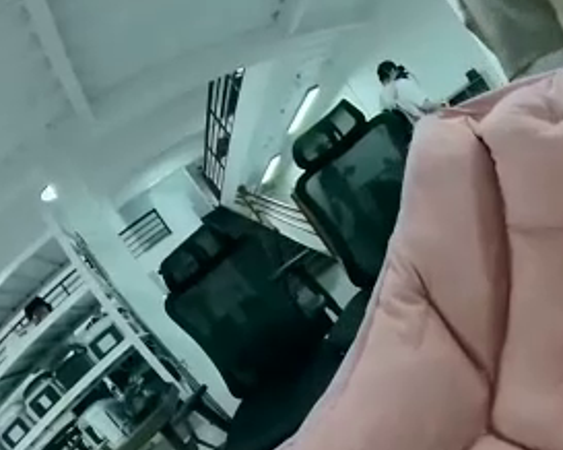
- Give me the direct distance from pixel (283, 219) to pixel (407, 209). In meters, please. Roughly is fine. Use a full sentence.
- The distance of pixel (283, 219) from pixel (407, 209) is about 5.71 m.
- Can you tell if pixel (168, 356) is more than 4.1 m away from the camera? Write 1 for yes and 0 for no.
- 0
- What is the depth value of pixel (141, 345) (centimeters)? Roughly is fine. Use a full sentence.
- Pixel (141, 345) appears at a camera distance of 191 cm.
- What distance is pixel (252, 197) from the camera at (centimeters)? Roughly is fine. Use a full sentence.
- Relative to the camera, pixel (252, 197) sits at a depth of 651 cm.
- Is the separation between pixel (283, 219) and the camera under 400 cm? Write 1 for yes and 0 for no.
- 0
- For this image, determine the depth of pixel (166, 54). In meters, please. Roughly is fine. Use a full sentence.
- Pixel (166, 54) appears at a camera distance of 3.01 m.
